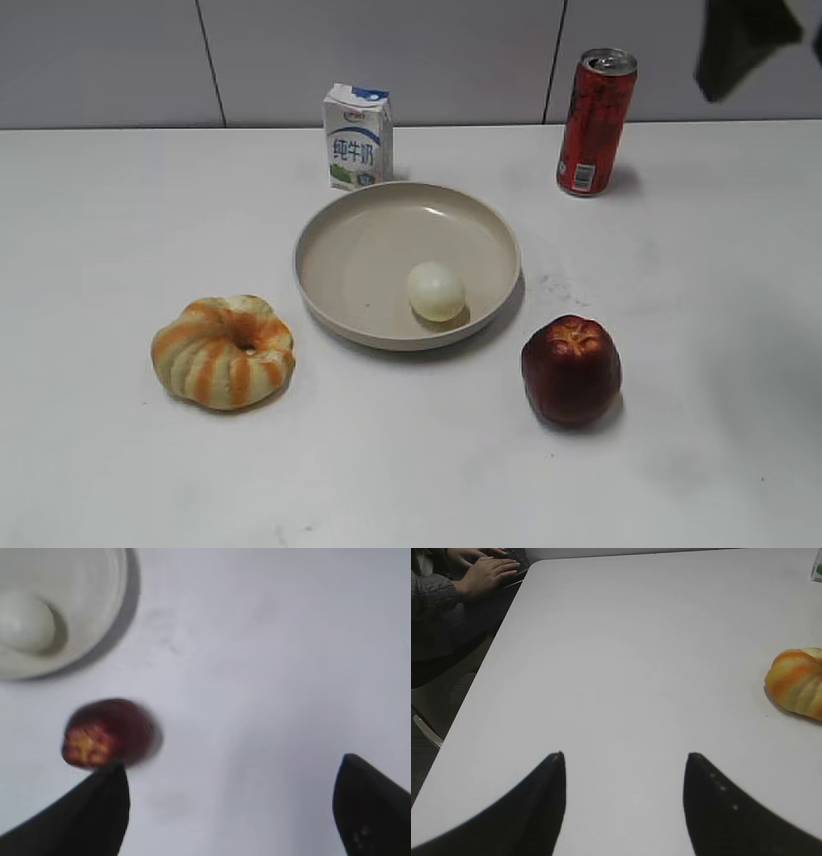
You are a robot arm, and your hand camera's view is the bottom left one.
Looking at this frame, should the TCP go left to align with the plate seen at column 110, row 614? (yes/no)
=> yes
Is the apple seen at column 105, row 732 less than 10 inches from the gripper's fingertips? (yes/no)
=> yes
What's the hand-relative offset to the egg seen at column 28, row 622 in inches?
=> left: 7 inches, up: 0 inches, forward: 9 inches
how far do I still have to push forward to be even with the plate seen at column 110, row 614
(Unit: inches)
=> 10 inches
